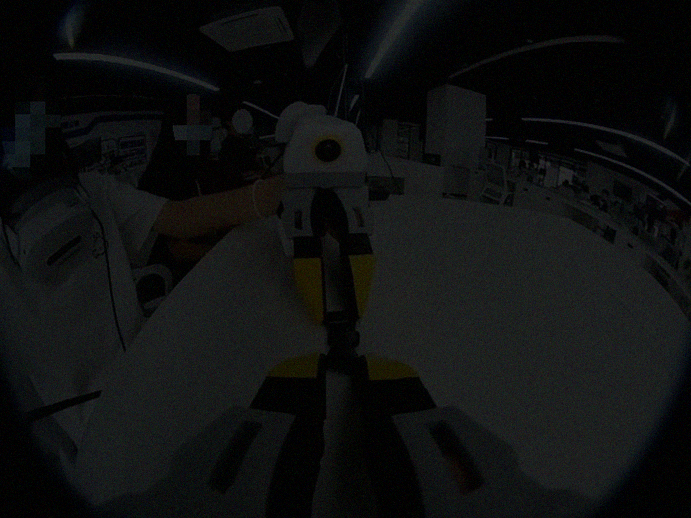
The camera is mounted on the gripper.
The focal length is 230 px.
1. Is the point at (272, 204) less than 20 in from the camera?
Yes.
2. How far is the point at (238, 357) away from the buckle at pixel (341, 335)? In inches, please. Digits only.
2.7
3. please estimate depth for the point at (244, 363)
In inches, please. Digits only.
4.8
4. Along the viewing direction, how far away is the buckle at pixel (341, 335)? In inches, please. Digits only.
5.5
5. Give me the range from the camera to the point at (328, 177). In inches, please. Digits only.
7.0
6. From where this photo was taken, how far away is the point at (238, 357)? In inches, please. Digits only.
4.9
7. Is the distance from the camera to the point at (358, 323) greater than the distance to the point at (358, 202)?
No.
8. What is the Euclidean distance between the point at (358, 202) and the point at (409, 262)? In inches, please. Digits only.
3.7
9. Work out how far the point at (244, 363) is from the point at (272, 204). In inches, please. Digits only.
9.0
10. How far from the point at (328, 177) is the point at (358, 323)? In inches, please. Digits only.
4.6
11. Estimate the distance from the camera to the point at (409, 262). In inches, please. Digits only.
9.6
